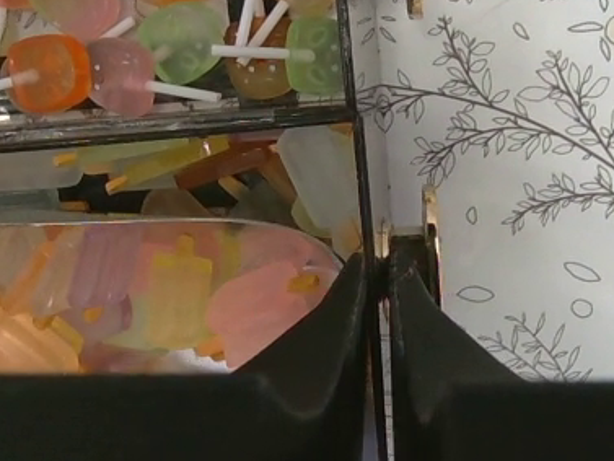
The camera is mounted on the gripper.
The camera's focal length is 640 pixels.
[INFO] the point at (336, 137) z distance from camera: 0.16 m.
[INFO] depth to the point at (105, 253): 0.18 m.
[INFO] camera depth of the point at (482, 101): 0.18 m.
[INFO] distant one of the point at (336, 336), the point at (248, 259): The point at (248, 259).
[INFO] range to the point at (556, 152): 0.18 m.
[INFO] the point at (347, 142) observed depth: 0.16 m.
